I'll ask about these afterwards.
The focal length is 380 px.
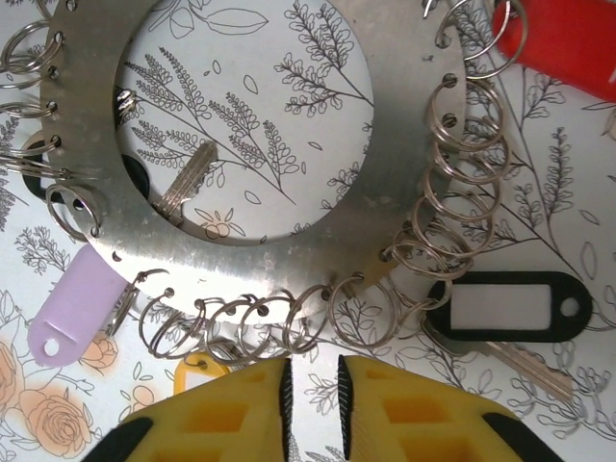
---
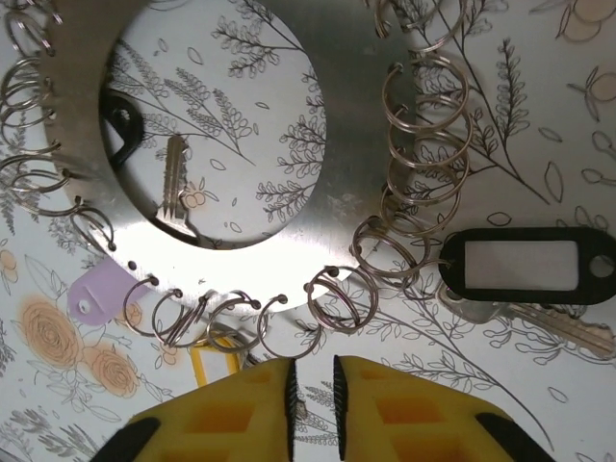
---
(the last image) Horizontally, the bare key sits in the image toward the left.
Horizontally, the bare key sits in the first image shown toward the right.
